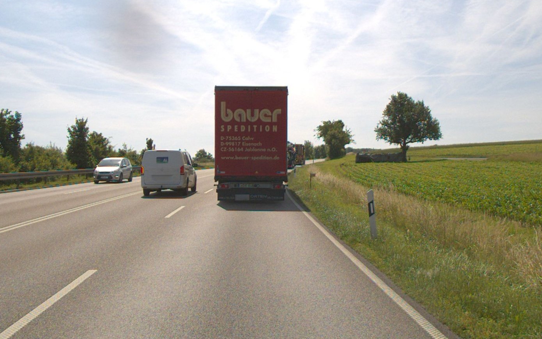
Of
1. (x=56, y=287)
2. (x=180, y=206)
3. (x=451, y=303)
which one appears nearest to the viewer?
(x=451, y=303)

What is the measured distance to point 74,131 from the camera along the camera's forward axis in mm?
54257

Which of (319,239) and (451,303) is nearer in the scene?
(451,303)

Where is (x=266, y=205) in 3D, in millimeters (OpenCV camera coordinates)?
(-157, 1136, 21204)

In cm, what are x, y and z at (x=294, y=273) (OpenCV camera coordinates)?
(32, 135, 864)

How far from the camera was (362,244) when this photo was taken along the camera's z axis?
11.6 m

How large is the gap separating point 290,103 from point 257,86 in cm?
142

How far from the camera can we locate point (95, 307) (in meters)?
6.62

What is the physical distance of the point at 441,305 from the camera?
6.88 metres

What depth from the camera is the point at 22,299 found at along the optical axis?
6875mm

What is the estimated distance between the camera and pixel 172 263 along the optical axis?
9.32 meters

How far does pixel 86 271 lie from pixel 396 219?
8.84 m

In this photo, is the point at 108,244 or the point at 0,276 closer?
the point at 0,276

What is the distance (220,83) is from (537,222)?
1134cm

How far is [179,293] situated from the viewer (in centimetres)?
724

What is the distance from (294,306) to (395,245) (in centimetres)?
427

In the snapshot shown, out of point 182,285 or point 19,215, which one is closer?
point 182,285

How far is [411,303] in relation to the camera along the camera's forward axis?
6.94 m

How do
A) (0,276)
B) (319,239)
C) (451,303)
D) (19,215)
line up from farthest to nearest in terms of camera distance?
(19,215), (319,239), (0,276), (451,303)

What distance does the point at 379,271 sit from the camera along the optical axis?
8.82 m

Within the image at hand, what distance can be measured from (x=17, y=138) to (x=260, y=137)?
82.6ft

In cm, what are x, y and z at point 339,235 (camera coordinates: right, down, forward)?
(141, 129, 1301)

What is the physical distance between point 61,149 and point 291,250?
41.5 m
